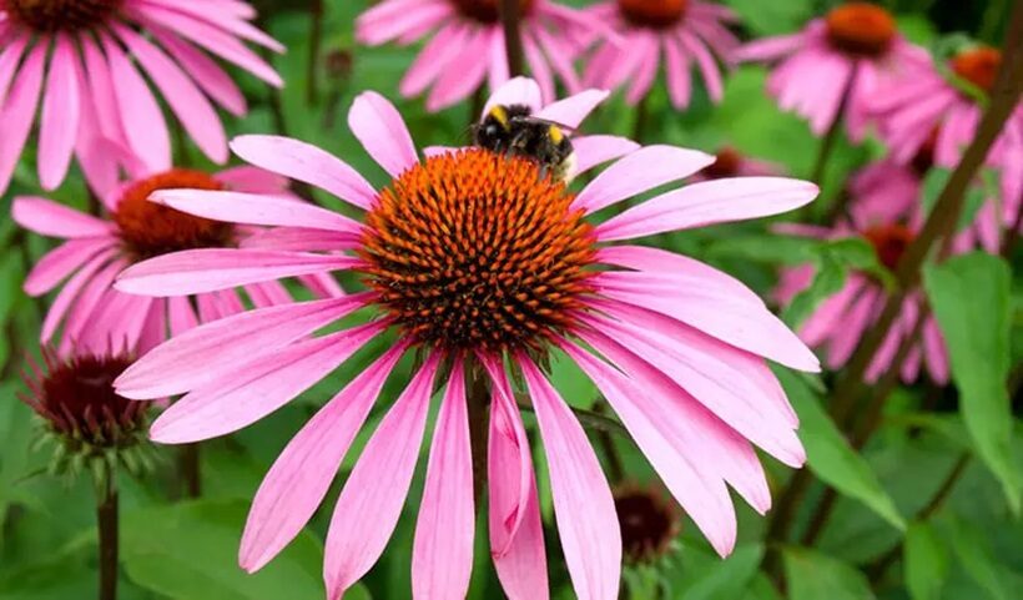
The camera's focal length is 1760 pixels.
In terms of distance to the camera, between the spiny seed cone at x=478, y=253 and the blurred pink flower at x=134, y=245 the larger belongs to the blurred pink flower.
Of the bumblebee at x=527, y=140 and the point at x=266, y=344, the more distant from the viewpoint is the bumblebee at x=527, y=140.
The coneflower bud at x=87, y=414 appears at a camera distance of 29.5 cm.
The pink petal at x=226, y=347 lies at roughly 26.4 cm from the camera.
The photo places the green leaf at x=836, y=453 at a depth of 32.5 cm.
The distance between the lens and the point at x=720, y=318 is 27.0 cm.
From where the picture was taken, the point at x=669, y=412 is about 26.4 cm away.
